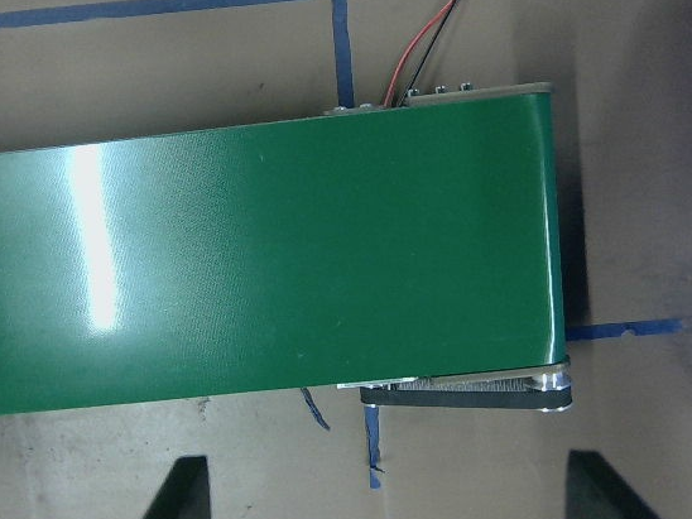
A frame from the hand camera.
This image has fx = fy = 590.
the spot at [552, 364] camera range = 33.1 centimeters
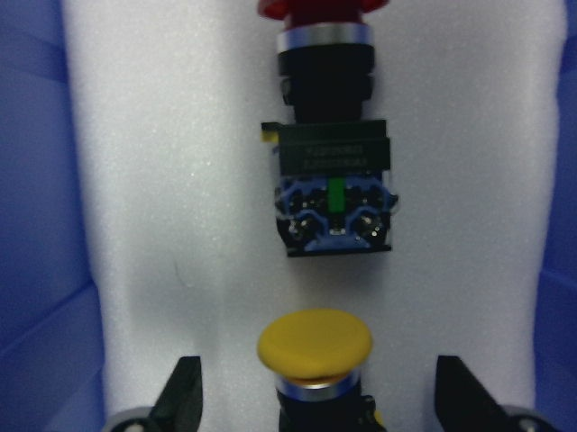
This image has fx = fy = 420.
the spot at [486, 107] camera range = 15.0 centimeters
